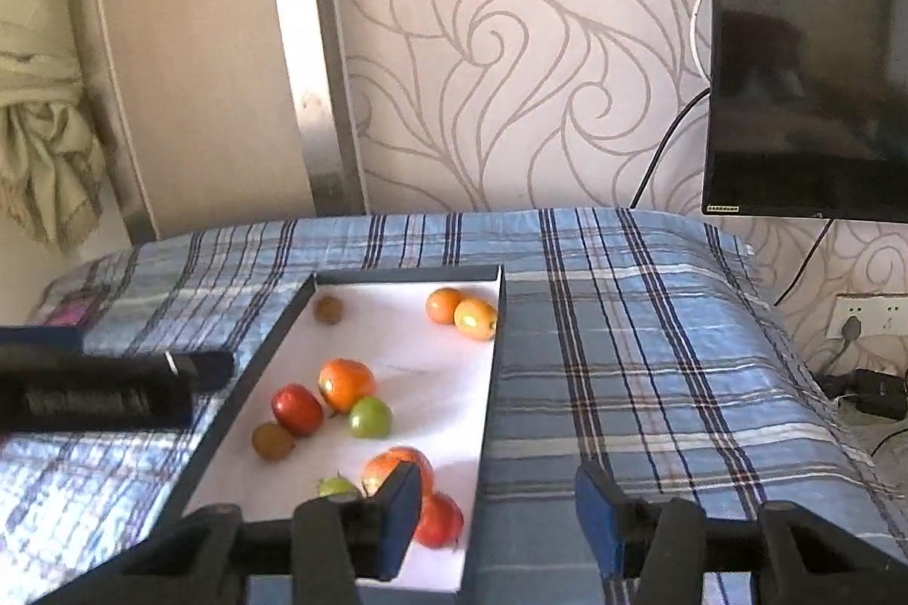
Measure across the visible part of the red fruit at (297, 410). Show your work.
Physical span ~ 3.6 cm
Edge pixels: (278, 391), (317, 429)
Apparent span = sqrt((317 - 278)**2 + (429 - 391)**2) = 54 px
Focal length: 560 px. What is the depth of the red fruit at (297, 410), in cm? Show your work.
Depth = focal length * physical span / apparent span = 560 * 3.6 / 54 = 37.3 cm
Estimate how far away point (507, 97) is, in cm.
67.2
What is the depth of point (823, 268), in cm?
78.0
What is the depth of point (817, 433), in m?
0.334
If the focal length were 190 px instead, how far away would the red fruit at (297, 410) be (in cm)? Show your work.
Depth = focal length * physical span / apparent span = 190 * 3.6 / 54 = 12.7 cm
